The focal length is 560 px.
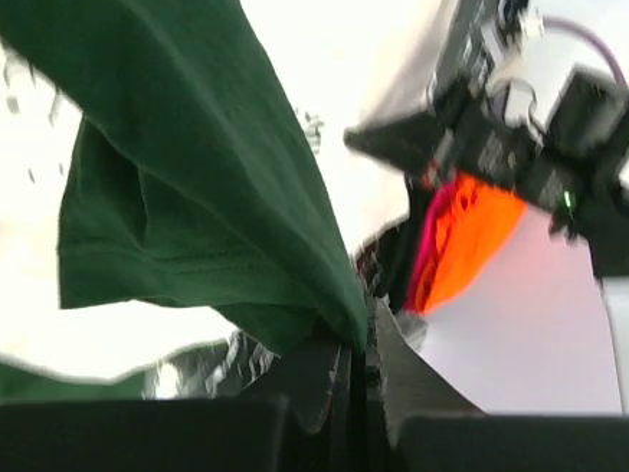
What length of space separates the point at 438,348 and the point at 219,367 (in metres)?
0.56

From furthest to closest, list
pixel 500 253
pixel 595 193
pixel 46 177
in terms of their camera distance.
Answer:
1. pixel 500 253
2. pixel 595 193
3. pixel 46 177

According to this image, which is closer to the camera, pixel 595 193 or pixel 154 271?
pixel 154 271

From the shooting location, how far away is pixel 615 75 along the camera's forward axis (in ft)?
2.15

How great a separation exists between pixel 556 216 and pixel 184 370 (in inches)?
13.52

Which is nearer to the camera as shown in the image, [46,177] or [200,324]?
[46,177]

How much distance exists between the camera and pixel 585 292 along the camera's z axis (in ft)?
2.67

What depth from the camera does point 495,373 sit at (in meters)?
0.94

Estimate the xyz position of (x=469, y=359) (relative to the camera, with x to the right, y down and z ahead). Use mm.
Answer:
(271, 215, 962)

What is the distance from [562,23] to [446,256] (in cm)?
32.2

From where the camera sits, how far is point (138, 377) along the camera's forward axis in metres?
0.44

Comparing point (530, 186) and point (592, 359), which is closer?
point (530, 186)

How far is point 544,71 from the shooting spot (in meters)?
0.70

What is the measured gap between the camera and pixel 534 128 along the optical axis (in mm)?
453

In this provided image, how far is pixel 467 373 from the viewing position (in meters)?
0.97

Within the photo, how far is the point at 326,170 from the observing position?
1.700 ft

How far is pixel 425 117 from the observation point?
469 mm

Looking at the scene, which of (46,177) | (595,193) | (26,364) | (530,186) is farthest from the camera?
(530,186)

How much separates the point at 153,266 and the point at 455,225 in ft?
1.89

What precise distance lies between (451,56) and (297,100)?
10.18 inches

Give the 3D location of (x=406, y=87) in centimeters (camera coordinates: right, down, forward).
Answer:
(9.0, -14.5, 53.8)

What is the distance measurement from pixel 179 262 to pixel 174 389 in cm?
38.0

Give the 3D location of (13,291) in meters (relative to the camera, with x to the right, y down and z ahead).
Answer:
(-0.169, 0.031, 0.334)
